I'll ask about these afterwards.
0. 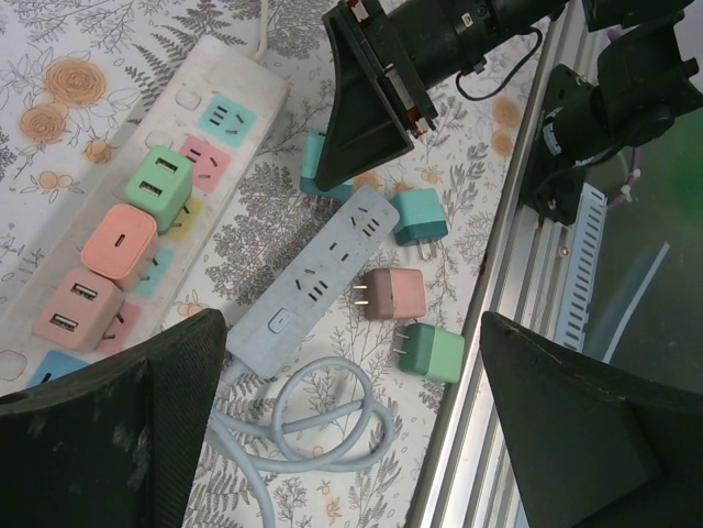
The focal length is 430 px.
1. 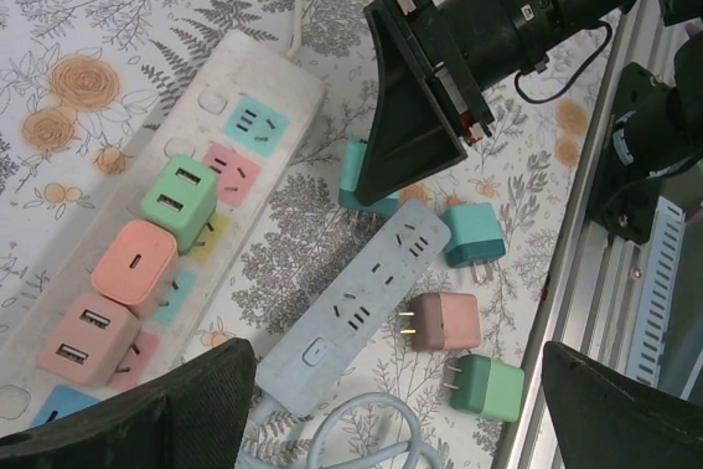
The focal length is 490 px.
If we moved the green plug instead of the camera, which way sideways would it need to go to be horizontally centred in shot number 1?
Right.
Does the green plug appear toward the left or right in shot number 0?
Left.
